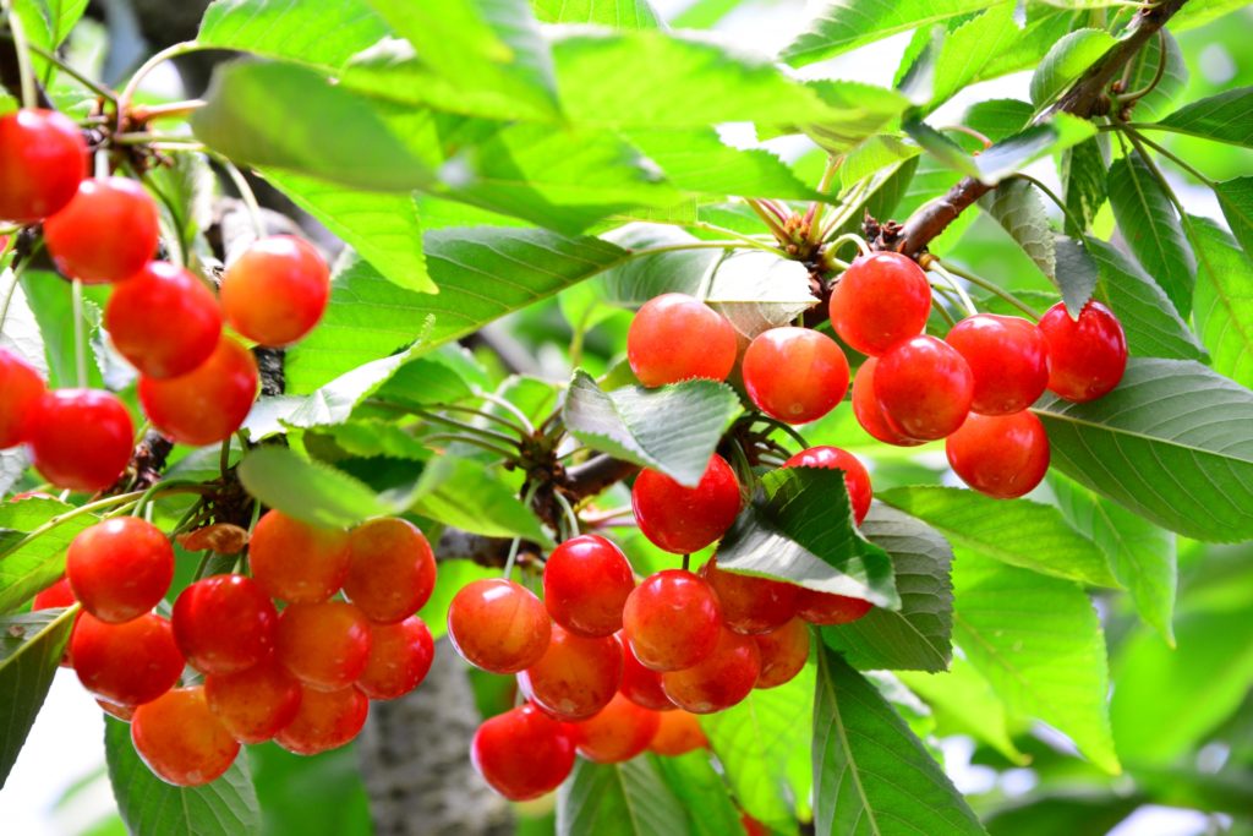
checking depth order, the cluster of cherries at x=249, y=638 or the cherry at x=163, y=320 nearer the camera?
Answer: The cherry, it seems.
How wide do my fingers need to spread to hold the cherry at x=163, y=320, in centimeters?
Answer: About 2.1 centimeters, judging by the image.
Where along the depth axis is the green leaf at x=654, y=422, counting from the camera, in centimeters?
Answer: Somewhere near 40.2 centimeters.
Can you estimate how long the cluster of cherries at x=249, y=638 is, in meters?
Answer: close to 0.075 meters
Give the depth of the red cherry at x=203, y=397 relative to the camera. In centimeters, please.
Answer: About 36.4 centimeters from the camera.
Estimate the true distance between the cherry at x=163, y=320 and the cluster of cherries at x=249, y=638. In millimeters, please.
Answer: About 85 millimeters.
